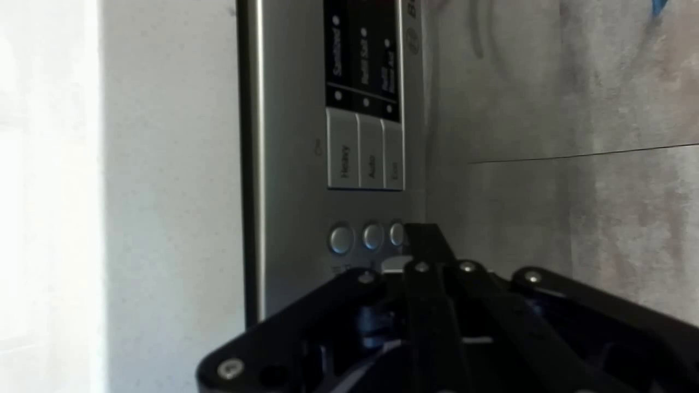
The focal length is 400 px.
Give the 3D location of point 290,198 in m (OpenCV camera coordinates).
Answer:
(-0.020, 0.000, 0.130)

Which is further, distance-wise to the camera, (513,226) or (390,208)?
(513,226)

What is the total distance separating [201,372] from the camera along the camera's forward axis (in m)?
0.083

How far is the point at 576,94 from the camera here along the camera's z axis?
0.808 meters

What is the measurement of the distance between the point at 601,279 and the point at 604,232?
0.305 ft

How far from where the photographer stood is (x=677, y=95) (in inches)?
28.16

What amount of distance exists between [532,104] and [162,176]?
2.922 feet

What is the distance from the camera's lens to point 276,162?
126 mm

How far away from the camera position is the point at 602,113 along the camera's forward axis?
0.783 meters

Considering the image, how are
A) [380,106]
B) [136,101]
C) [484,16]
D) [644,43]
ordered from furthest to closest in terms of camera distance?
[484,16] → [644,43] → [380,106] → [136,101]

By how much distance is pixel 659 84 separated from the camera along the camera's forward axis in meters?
0.730

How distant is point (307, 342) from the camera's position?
0.095 metres

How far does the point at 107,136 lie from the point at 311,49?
72mm

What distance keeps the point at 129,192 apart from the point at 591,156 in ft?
2.884

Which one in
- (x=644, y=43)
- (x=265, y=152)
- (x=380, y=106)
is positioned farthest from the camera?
(x=644, y=43)

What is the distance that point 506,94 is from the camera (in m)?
0.884

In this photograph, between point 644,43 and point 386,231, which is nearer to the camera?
point 386,231

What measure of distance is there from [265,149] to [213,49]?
31 millimetres

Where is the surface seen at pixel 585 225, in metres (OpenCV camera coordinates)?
(0.467, 0.053, 0.802)

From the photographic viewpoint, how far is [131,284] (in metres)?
0.094

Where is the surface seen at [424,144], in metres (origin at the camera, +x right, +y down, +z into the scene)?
(0.034, -0.026, 0.189)

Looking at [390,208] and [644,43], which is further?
[644,43]

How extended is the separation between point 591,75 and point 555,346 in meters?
0.873
